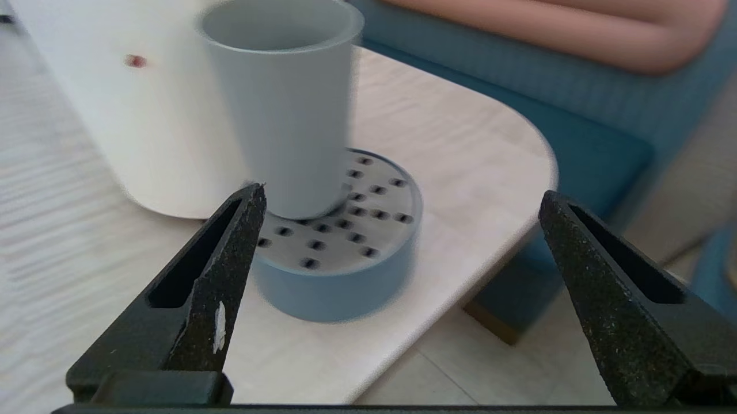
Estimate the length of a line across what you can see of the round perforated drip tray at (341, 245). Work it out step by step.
Real size ≈ 12.4 cm
Opposite edges: (269, 301), (417, 187)
Size in pixels = √((417 − 269)² + (301 − 187)²) = 187 px
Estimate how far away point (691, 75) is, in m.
0.801
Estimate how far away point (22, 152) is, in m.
0.388
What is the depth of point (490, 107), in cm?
43.6
